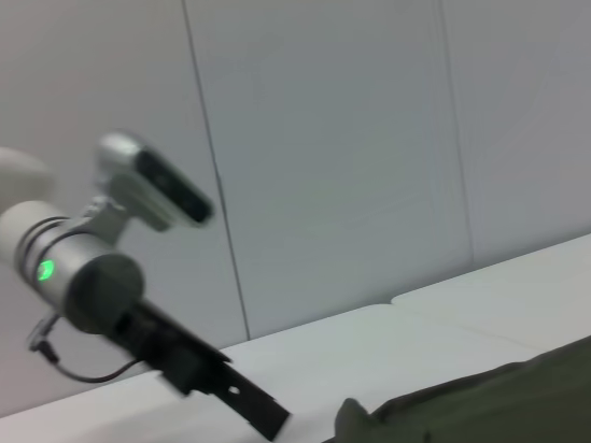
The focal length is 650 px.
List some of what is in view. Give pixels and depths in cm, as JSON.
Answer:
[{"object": "pale panelled wall", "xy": [349, 134], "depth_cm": 92.6}, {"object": "navy green shirt", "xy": [500, 426], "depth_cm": 52.3}, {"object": "white table", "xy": [392, 340], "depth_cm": 77.7}]

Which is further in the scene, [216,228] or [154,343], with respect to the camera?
[216,228]

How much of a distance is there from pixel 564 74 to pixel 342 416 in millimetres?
778

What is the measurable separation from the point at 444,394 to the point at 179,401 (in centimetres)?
28.6

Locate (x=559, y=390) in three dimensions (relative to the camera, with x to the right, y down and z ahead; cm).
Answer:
(22.8, 14.7, 56.9)

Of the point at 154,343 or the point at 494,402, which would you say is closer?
the point at 154,343

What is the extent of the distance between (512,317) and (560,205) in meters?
0.395

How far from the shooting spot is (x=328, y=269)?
930mm

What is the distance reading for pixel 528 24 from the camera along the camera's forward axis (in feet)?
3.421

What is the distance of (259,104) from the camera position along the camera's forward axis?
0.866 metres

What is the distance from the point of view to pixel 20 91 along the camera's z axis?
73.8cm

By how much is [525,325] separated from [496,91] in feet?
1.410

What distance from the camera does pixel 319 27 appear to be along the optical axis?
89.5 centimetres

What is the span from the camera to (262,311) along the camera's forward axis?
891mm

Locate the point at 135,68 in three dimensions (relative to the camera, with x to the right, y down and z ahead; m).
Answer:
(-0.193, -0.184, 0.789)

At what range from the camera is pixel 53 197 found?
29.75 inches

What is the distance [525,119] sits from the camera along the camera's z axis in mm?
1057

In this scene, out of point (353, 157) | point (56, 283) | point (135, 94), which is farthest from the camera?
point (353, 157)
